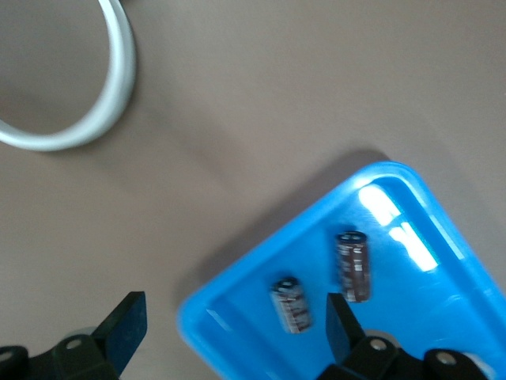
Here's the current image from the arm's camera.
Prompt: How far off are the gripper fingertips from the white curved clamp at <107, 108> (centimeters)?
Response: Distance is 19.6 centimetres.

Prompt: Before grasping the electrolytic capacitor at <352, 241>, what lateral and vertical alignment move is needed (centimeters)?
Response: 9.7 centimetres to the right and 0.9 centimetres up to line up with the electrolytic capacitor at <352, 241>.

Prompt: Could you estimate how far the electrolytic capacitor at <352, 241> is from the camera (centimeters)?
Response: Maybe 27.5 centimetres.

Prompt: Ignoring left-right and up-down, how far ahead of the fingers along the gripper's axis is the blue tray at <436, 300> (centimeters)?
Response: 14.4 centimetres or so.

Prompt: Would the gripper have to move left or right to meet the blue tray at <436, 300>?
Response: Right, that's it.

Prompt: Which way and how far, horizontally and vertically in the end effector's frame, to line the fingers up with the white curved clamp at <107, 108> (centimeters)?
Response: In gripper coordinates, pointing the fingers straight at the white curved clamp at <107, 108> calls for a shift of 11.3 centimetres to the left and 12.4 centimetres up.

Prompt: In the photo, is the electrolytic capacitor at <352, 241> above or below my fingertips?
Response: The electrolytic capacitor at <352, 241> appears above the fingertips in the photo.

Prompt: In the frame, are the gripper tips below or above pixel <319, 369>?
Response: The gripper tips appear above pixel <319, 369> in the frame.

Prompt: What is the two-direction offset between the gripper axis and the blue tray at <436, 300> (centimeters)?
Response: The sideways and vertical offset from the gripper's axis to the blue tray at <436, 300> is 19.7 centimetres to the right and 6.1 centimetres down.

